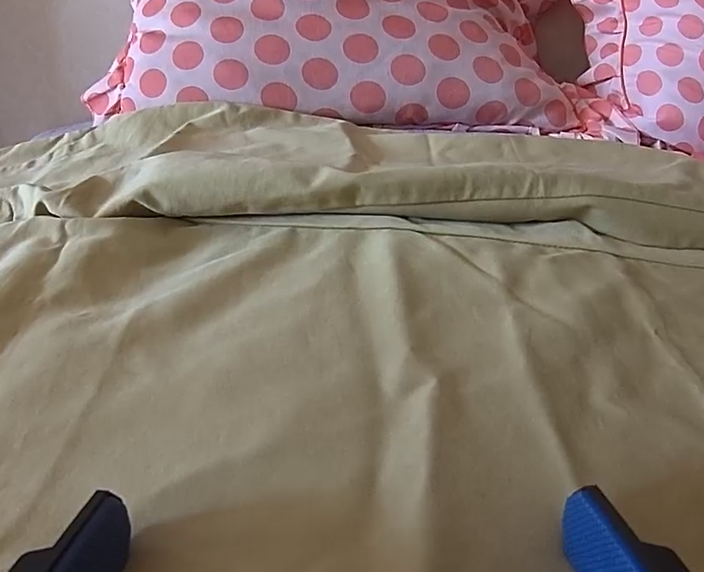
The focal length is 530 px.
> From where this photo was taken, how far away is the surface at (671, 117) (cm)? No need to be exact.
40 cm
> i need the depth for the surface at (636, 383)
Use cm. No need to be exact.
14 cm
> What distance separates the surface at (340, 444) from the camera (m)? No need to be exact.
0.13 m
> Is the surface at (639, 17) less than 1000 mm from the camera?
Yes
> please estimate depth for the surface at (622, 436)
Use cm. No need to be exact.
13 cm
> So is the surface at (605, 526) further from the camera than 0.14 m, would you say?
No
